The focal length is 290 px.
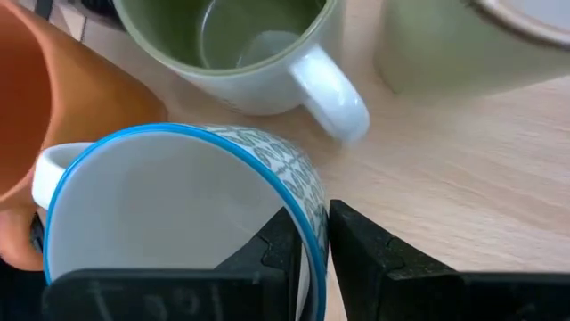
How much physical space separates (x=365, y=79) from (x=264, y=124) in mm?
73

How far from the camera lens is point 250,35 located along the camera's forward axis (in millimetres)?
195

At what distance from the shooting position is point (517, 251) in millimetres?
181

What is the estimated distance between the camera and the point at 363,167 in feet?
0.619

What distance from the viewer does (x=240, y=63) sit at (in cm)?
19.5

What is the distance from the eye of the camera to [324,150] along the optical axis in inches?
7.57

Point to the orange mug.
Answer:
(53, 98)

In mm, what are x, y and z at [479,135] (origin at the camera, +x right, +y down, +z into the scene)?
(122, -17, 181)

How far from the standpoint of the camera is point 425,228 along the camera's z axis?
186 millimetres

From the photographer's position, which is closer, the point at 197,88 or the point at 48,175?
the point at 48,175

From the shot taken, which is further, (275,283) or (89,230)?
(89,230)

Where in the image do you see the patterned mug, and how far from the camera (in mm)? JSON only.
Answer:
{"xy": [178, 214], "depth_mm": 118}

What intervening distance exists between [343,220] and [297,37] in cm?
14.7

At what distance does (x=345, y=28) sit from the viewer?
18.8cm

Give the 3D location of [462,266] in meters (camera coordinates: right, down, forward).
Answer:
(0.114, 0.067, 0.186)

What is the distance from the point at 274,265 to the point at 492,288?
3.8 cm

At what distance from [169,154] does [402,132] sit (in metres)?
0.144

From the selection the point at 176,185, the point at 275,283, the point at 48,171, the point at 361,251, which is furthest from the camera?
the point at 176,185

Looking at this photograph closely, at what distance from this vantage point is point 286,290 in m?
0.058
